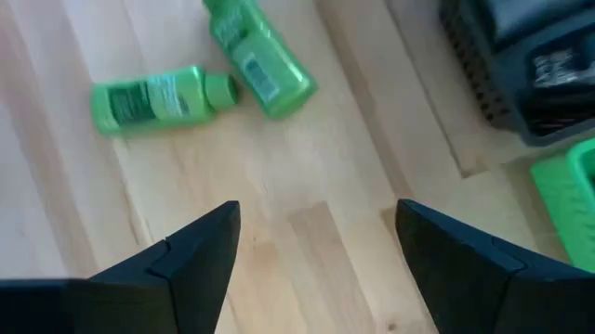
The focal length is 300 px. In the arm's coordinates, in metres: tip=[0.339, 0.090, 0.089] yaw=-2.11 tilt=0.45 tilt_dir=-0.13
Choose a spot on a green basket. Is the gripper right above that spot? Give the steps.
Green basket: pixel (562, 173)
Where the gripper would land: (339, 200)
Error right in the picture: about 0.109 m
Error up in the picture: about 0.016 m
Picture right, in the arm's axes = (cos(yaw), sin(yaw)) = (cos(-2.11), sin(-2.11)) = (-0.513, -0.858)
Picture up, in the arm's axes = (-sin(yaw), cos(yaw)) = (0.858, -0.513)
Move = error right * picture right + error up * picture up = 0.109 * (-0.513, -0.858) + 0.016 * (0.858, -0.513) = (-0.042, -0.102) m
New position = tip + move = (0.339, 0.090) + (-0.042, -0.102) = (0.297, -0.012) m
Length of the move = sqrt((-0.042)^2 + (-0.102)^2) = 0.110 m
Lined up (within 0.02 m)? 0.110 >= 0.02, so no
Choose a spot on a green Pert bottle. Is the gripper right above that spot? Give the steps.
Green Pert bottle: pixel (282, 83)
Where the gripper would land: (339, 200)
Error right in the picture: about -0.033 m
Error up in the picture: about 0.072 m
Picture right, in the arm's axes = (cos(yaw), sin(yaw)) = (cos(-2.11), sin(-2.11)) = (-0.513, -0.858)
Picture up, in the arm's axes = (-sin(yaw), cos(yaw)) = (0.858, -0.513)
Move = error right * picture right + error up * picture up = -0.033 * (-0.513, -0.858) + 0.072 * (0.858, -0.513) = (0.079, -0.009) m
New position = tip + move = (0.339, 0.090) + (0.079, -0.009) = (0.418, 0.081) m
Length of the move = sqrt(0.079^2 + (-0.009)^2) = 0.080 m
Lined up (within 0.02 m)? 0.080 >= 0.02, so no
